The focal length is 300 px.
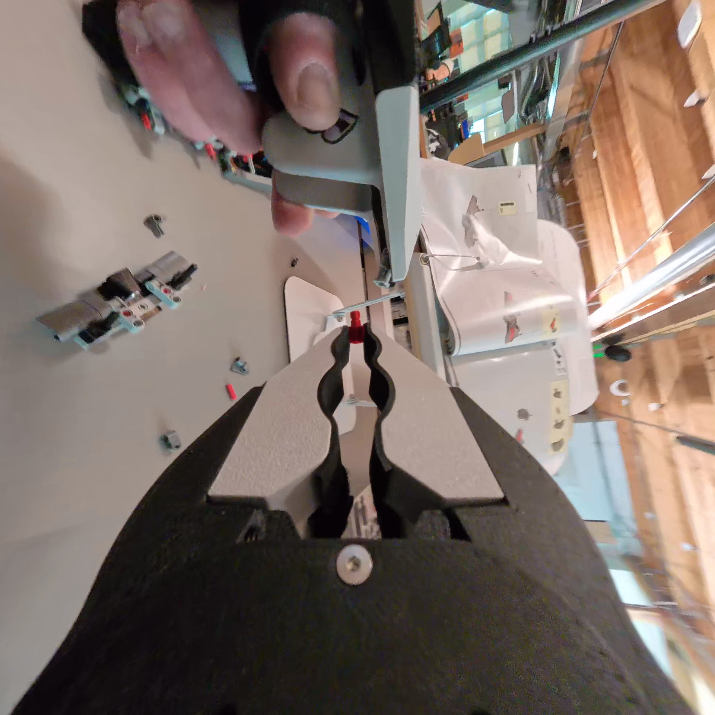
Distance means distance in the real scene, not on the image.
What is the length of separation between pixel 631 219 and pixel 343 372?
21.482ft

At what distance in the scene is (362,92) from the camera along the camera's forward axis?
11.4cm

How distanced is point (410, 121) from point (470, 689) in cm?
14.2

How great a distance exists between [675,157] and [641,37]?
174.4 centimetres

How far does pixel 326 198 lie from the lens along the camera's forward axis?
14.3 centimetres

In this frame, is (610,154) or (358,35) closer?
(358,35)

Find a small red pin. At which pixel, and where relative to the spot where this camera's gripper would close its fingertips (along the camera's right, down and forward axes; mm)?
(354,329), offset (-2, 2, -12)

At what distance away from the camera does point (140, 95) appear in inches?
9.11

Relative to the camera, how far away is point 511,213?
391mm

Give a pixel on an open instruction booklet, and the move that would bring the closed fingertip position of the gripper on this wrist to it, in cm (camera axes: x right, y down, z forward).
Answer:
[503,294], offset (17.3, -6.0, 20.5)

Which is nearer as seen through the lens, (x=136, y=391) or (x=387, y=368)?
(x=387, y=368)

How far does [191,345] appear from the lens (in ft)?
0.85

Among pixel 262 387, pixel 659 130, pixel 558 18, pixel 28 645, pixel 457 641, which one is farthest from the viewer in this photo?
pixel 558 18

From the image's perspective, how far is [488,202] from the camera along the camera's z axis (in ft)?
1.26

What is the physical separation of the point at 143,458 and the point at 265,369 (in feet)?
0.48

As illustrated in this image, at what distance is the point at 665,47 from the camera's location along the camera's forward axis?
3.70 metres

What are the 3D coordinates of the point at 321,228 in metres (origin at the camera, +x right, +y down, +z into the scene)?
(-0.060, -0.216, 0.504)

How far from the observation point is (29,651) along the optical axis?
15.2cm

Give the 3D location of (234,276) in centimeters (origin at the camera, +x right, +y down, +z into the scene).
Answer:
(-12.9, -8.4, 31.3)
